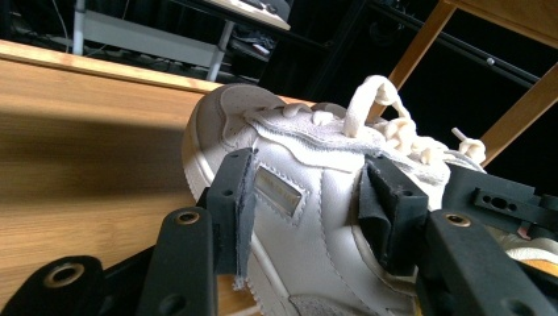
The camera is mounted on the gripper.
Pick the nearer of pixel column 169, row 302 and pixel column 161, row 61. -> The nearer one is pixel column 169, row 302.
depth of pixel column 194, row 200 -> The depth is 17.5 centimetres.
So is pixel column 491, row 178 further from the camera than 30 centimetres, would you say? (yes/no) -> no
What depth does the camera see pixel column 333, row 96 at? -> Maybe 157.3 centimetres.
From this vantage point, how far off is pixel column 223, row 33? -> Depth: 172.6 centimetres.
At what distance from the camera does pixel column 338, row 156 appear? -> Estimated at 10.1 centimetres.
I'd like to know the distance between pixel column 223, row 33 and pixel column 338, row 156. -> My estimate is 182.8 centimetres.
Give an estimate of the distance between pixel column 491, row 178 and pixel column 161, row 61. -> Estimated: 229.9 centimetres.
